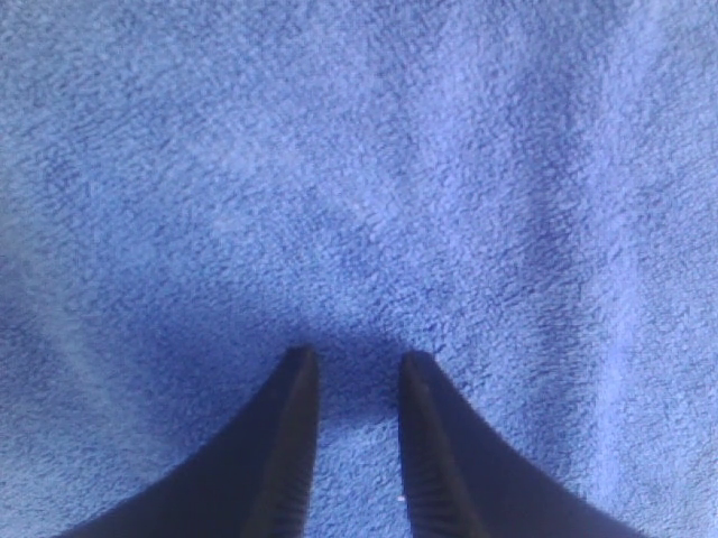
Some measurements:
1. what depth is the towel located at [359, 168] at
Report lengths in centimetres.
10 cm
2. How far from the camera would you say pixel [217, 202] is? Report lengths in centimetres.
10 cm
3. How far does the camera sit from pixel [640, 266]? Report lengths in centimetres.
12 cm
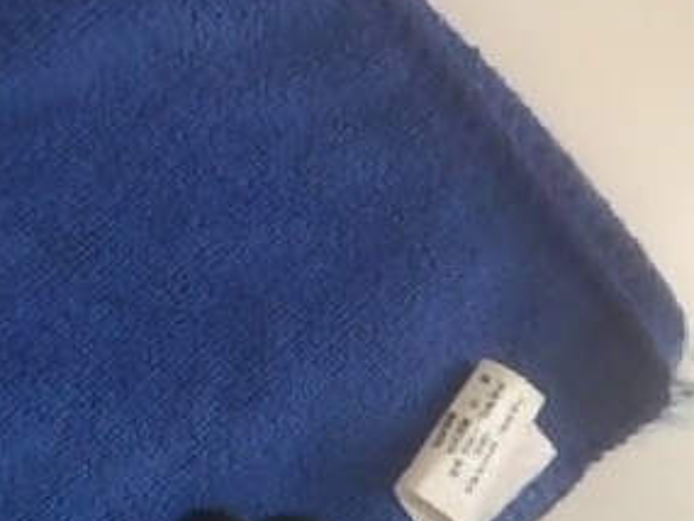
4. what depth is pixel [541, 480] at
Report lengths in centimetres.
20 cm
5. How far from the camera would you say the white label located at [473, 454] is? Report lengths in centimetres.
20 cm
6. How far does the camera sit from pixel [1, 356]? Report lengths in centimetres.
17 cm
